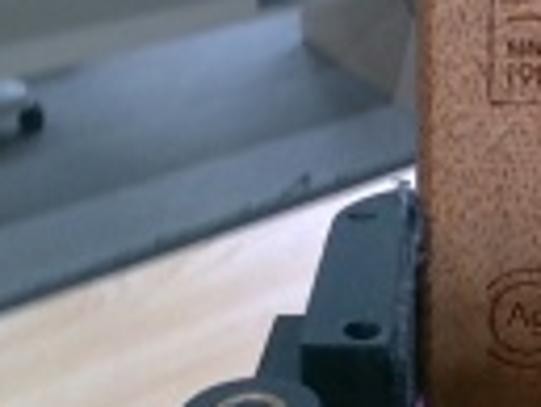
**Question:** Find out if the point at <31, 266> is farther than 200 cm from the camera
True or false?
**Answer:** False

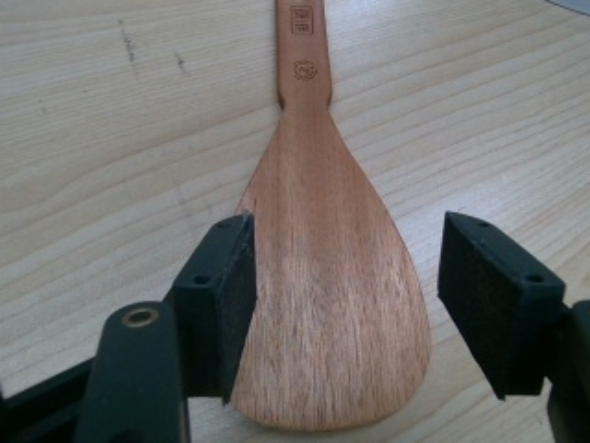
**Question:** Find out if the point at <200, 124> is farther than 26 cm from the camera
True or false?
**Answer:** False

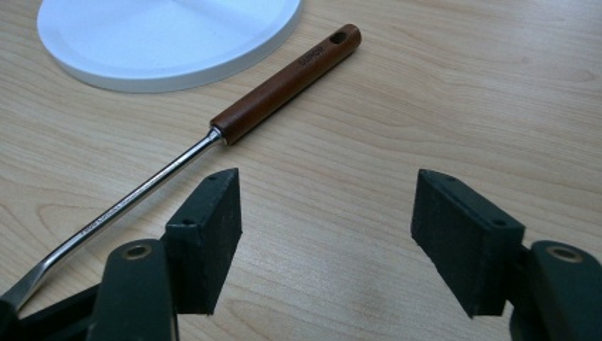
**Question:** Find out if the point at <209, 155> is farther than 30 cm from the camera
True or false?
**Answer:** False

